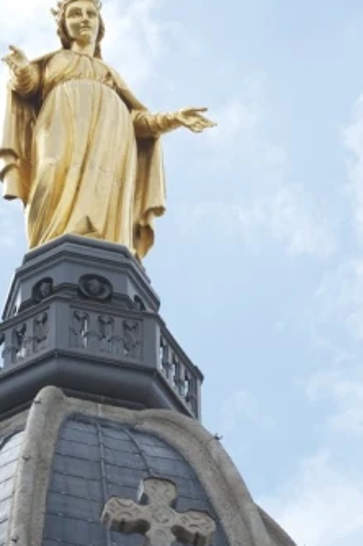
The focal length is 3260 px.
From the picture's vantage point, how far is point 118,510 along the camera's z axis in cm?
4513

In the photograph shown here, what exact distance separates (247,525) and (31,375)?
6.06m

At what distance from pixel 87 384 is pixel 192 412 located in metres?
2.46

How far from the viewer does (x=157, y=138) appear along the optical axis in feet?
190

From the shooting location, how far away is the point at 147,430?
5041cm

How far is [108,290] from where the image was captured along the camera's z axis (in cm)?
5425

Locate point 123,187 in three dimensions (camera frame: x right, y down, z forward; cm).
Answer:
(-100, -149, 5647)

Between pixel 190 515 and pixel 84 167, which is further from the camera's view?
pixel 84 167

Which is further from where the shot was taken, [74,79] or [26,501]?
[74,79]

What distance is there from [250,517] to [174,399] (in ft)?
18.3

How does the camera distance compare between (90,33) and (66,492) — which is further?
(90,33)

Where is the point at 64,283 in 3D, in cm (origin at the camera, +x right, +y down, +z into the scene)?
(-194, 18, 5402)

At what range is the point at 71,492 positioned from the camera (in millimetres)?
47020

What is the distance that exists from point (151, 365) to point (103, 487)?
5.28 m

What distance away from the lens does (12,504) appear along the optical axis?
46.3m

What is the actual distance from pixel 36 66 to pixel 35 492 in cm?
1302

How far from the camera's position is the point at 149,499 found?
45516mm

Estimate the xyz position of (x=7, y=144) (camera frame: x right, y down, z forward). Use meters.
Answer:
(-3.04, -2.24, 56.91)

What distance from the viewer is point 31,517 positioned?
45.9 m

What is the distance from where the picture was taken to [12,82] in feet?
188

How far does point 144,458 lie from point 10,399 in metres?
3.98
